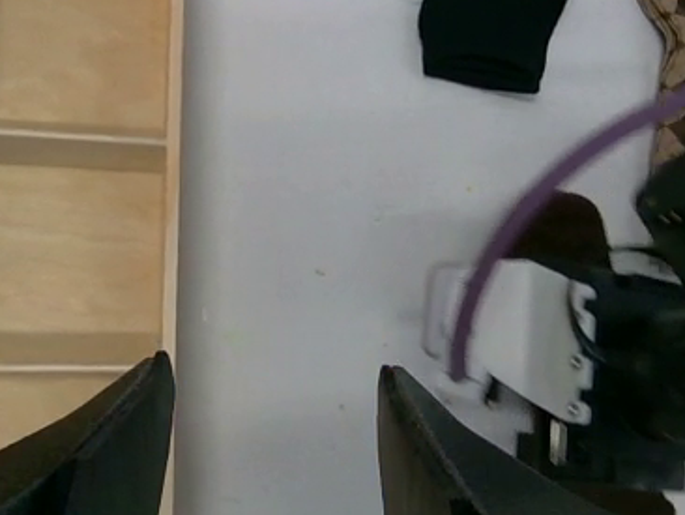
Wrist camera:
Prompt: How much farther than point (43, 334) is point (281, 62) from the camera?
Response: 2.5 in

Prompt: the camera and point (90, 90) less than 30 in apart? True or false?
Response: true

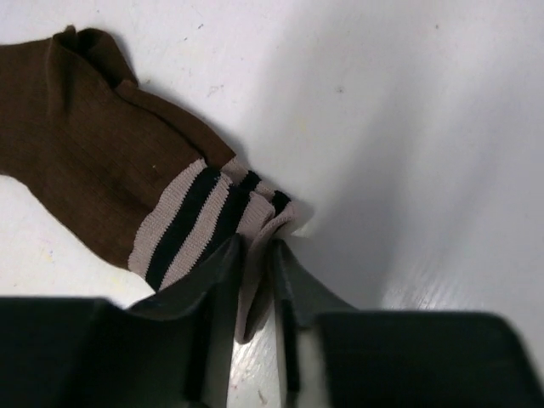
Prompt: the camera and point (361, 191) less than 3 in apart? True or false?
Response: false

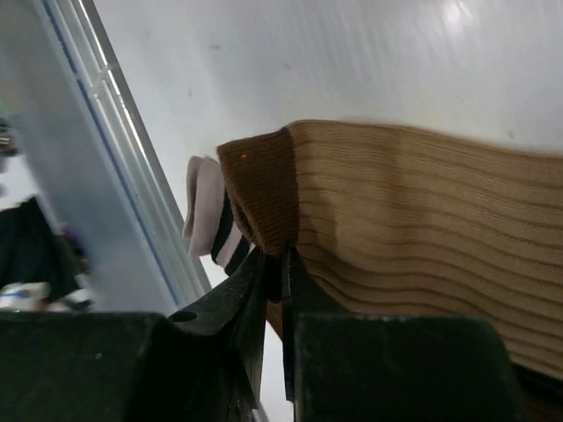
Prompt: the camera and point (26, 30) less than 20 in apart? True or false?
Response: true

